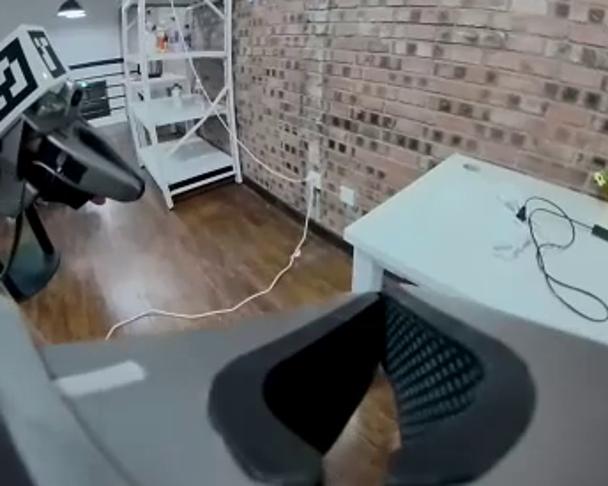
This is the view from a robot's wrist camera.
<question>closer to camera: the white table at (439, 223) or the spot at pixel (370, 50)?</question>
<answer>The white table at (439, 223)</answer>
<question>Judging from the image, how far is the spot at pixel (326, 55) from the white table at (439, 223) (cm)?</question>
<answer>98 cm</answer>
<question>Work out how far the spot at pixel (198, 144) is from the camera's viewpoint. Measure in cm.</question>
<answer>246 cm</answer>
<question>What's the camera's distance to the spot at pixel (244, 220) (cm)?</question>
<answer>185 cm</answer>
